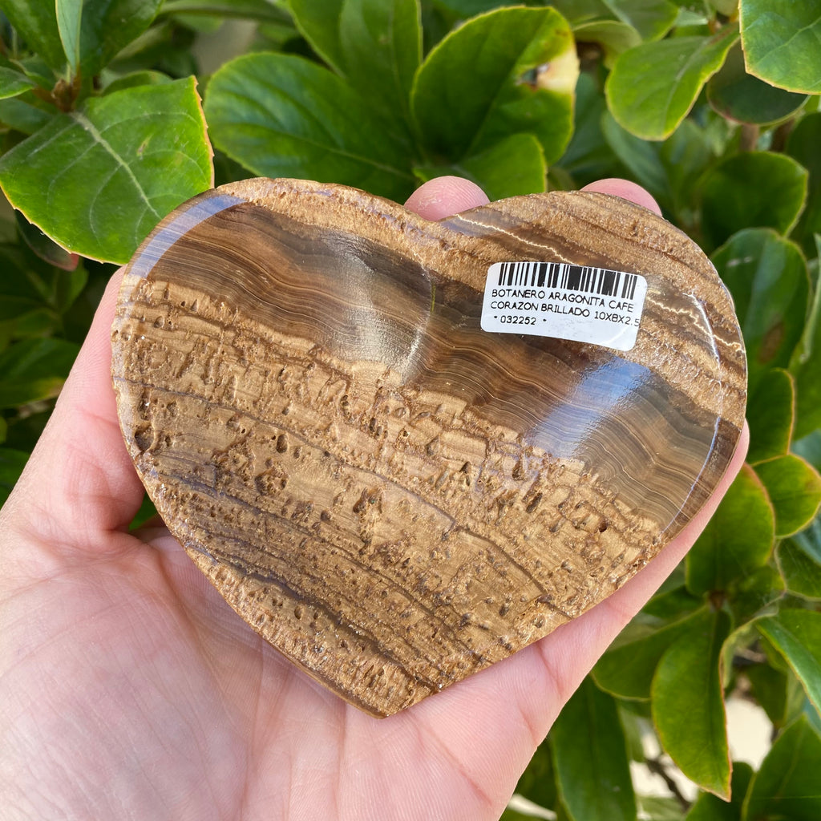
Say which is more distant from the camera: the white barcode label located at (563, 303) or the green leaf located at (304, 126).
=> The green leaf
How much distance separates the camera from the brown aragonite heart bowl located at (422, 415)?
=> 0.191 meters
Depth to the surface at (434, 704), please.
=> 0.194 meters
